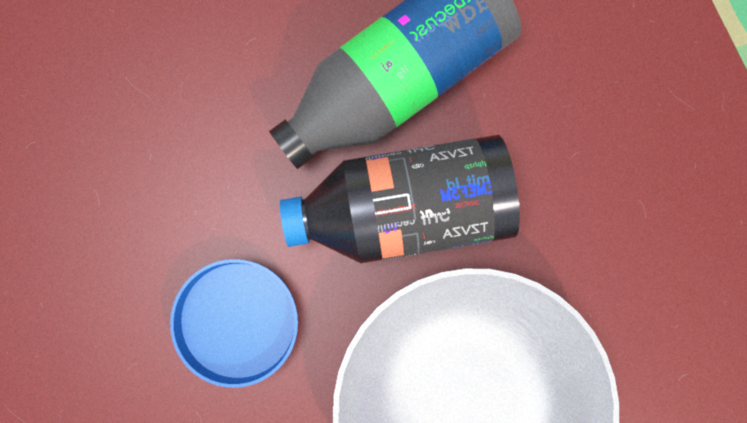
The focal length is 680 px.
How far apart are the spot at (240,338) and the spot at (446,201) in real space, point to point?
0.169m
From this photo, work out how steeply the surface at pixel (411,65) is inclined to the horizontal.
19°
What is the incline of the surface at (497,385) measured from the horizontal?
0°
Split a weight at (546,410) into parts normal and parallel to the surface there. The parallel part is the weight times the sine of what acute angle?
31°
